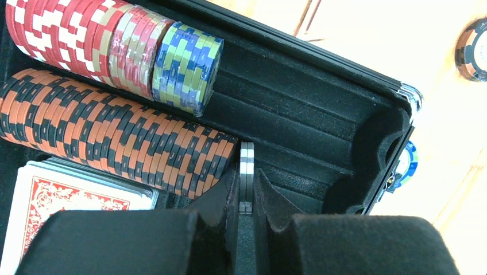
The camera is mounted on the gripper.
Input: Left/right offset of the red-backed card deck with respect to the end effector? Roughly is fine.
Output: Left by 10cm.
Input: How far does the camera sit from the red-backed card deck? Roughly is fine.
Output: 13cm.
